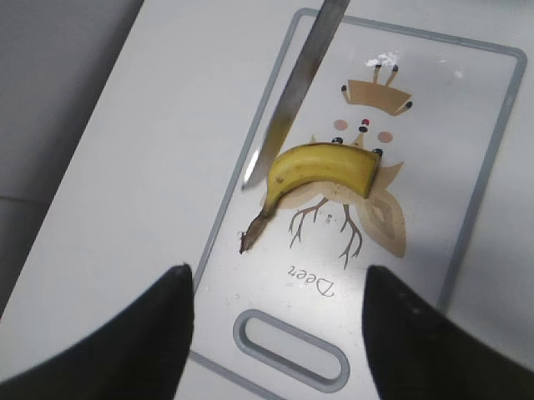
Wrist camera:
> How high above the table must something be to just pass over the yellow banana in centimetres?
3.6 cm
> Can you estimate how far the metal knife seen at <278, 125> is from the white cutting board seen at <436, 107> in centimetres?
14.8 cm
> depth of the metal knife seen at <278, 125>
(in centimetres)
41.2 cm
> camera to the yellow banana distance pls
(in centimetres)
35.5 cm
